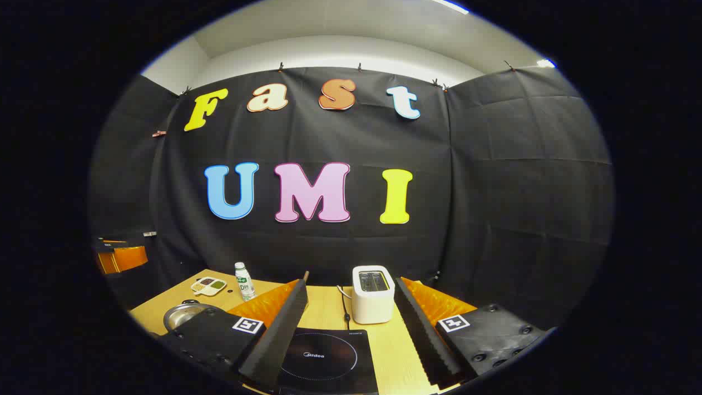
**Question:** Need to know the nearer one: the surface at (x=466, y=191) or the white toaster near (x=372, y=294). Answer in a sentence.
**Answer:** Checking the surface at (x=466, y=191) against the white toaster near (x=372, y=294), the one with less depth is the white toaster near (x=372, y=294).

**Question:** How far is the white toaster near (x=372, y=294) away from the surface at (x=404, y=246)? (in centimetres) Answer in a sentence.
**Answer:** In the real scene, the white toaster near (x=372, y=294) and the surface at (x=404, y=246) are separated by 54.4 centimetres, point to point.

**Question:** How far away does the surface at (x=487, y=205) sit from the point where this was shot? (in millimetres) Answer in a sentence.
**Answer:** The depth of the surface at (x=487, y=205) is 726 millimetres.

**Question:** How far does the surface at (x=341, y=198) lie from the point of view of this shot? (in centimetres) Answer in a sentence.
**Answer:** The camera sees the surface at (x=341, y=198) at a depth of 88.6 centimetres.

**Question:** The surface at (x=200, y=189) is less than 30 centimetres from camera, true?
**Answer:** no

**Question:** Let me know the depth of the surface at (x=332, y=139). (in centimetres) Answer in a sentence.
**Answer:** The surface at (x=332, y=139) sits 87.8 centimetres from the camera.

